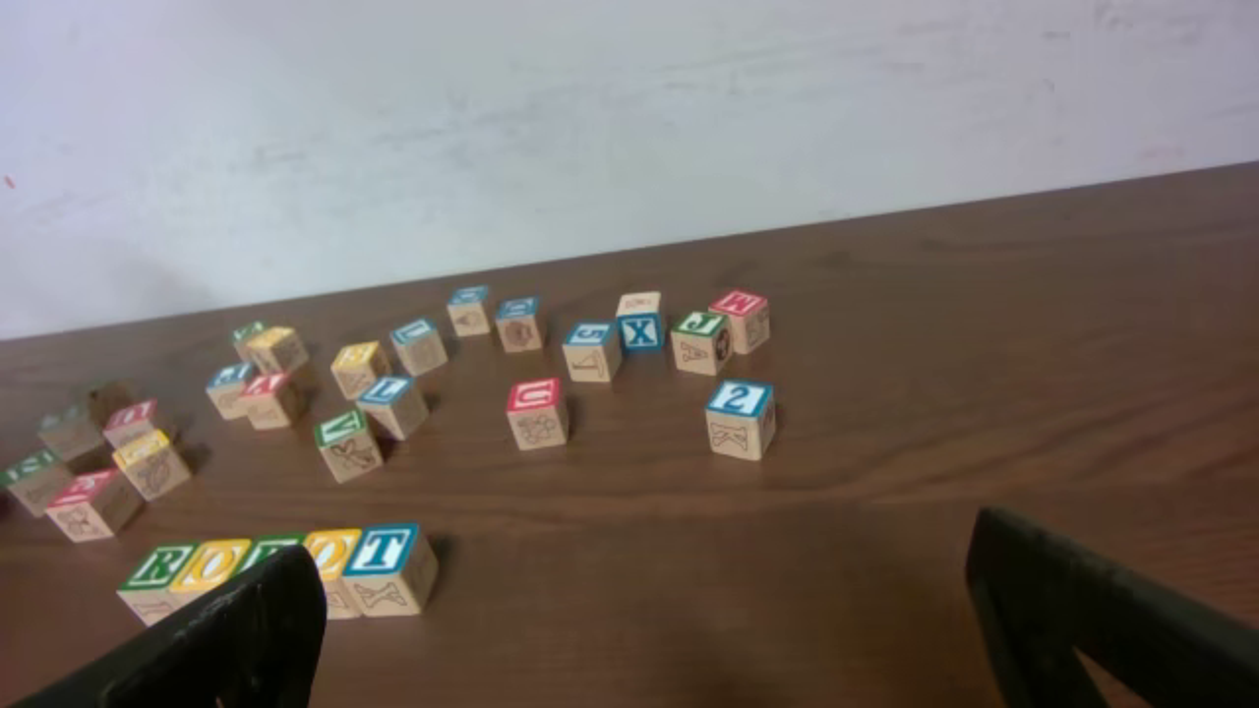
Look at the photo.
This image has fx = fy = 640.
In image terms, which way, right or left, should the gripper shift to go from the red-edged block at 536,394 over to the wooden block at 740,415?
Right.
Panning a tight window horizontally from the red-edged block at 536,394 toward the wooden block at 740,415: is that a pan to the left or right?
Right.
